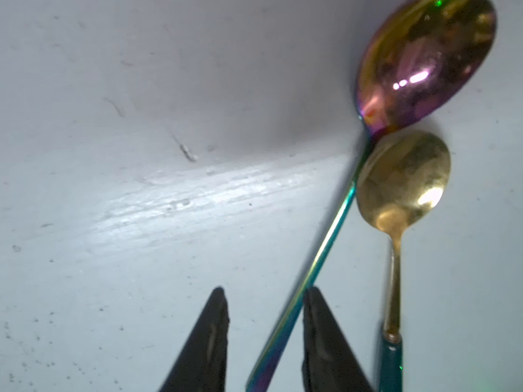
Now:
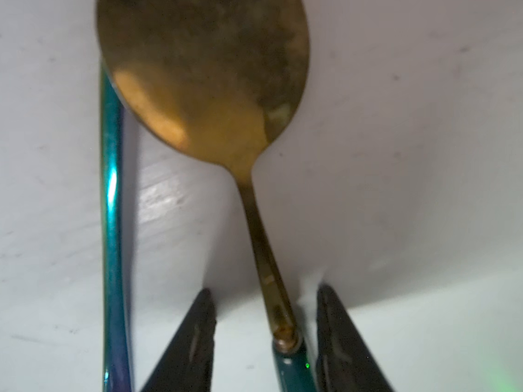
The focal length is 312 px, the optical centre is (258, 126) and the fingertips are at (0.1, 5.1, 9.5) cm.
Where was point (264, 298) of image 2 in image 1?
[388, 313]
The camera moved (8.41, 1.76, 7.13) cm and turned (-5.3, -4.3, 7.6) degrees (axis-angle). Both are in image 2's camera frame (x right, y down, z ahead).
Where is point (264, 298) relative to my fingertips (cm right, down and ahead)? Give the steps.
Same point in image 1: (388, 313)
Lens distortion: small
Corrected for the turn = (388, 313) rotated by (5.3, 4.3, -7.6) degrees = (431, 262)
Shift in x = 431 - 264 = 167 px
Pixels from centre = 431 - 258 = 173 px
Depth = (focal length × move right - pixels from centre × move ahead) / shift = (312 × 8.41 - 173 × 7.13) / 167 = (2623.92 - 1233.49) / 167 = 1390.43 / 167 = 8.3 cm
Right of the camera ≈ 0.2 cm
Down from the camera ≈ 4.3 cm
From the fingertips = (right, down, depth) - fingertips = (0.2, 4.3, 8.3) - (0.1, 5.1, 9.5) = (0.1, -0.8, -1.2) cm
Between the fingers? maybe
